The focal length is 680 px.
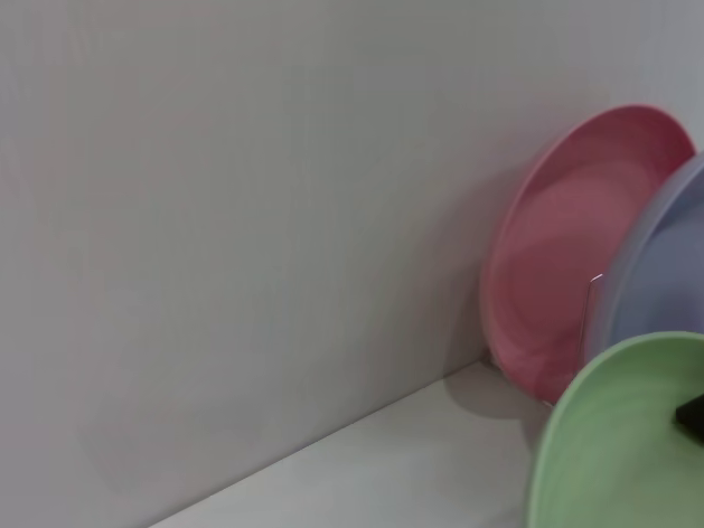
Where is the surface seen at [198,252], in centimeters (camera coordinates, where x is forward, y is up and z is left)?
(35.0, 0.6, 7.9)

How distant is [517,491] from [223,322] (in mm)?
204

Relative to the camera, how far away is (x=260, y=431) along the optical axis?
433 millimetres

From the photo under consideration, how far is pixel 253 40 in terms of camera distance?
315 millimetres

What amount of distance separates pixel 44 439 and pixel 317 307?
16.2cm

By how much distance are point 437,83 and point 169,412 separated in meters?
0.239

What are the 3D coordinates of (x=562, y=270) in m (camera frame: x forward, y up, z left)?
(0.474, -0.004, -0.145)

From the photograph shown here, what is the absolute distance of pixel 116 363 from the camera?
1.163 ft

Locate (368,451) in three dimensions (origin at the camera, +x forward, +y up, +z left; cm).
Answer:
(45.5, -12.5, -1.1)

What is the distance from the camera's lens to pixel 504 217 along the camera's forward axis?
1.363 feet

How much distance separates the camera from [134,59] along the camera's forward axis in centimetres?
29.1

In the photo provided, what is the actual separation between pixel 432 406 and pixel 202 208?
0.767 ft

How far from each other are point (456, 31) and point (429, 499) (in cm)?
27.4

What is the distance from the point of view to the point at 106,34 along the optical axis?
28.0 centimetres

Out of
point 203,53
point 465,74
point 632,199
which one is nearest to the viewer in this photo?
point 203,53

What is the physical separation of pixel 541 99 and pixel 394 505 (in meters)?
0.271

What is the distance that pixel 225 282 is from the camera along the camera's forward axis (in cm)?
36.7

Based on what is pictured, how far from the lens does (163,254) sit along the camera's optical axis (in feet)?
1.115

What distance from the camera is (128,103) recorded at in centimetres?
29.8

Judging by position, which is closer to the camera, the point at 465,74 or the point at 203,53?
the point at 203,53

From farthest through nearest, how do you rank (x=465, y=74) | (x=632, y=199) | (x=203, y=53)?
(x=632, y=199) > (x=465, y=74) > (x=203, y=53)

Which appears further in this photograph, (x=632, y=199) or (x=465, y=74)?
(x=632, y=199)

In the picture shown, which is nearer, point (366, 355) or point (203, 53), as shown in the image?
point (203, 53)
